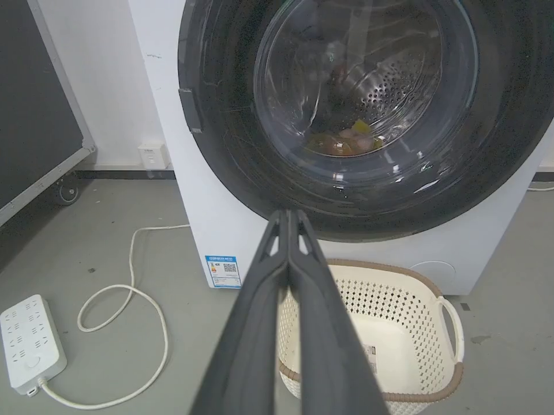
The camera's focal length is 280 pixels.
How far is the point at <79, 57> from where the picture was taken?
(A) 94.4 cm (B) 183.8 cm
(A) 94.4 cm
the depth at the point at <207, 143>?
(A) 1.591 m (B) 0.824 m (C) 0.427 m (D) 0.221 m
(C) 0.427 m
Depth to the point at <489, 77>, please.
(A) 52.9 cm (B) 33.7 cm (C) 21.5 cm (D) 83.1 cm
(B) 33.7 cm
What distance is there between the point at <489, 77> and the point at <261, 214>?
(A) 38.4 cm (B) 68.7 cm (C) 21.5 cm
(A) 38.4 cm
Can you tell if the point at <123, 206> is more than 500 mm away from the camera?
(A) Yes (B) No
(A) Yes
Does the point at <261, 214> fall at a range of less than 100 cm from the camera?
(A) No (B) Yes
(B) Yes
